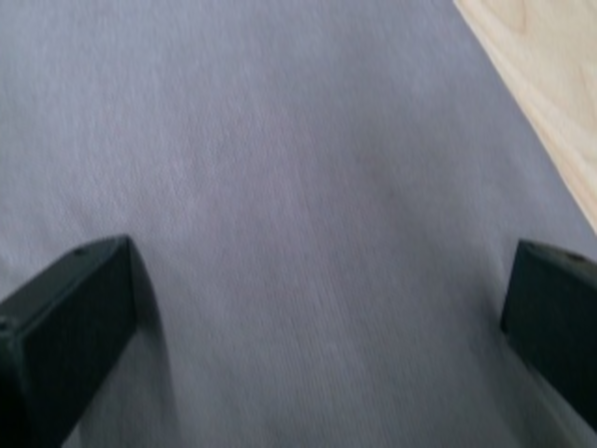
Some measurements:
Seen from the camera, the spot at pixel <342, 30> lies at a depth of 12.5 cm.
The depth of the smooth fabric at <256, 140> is 9.8 cm.
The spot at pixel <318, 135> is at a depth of 10.0 cm.
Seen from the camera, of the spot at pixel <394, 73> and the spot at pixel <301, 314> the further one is the spot at pixel <394, 73>.
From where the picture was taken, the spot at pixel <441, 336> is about 8.9 cm away.
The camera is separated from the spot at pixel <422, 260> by 9.4 cm.
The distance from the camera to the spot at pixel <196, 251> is 9.1 cm.
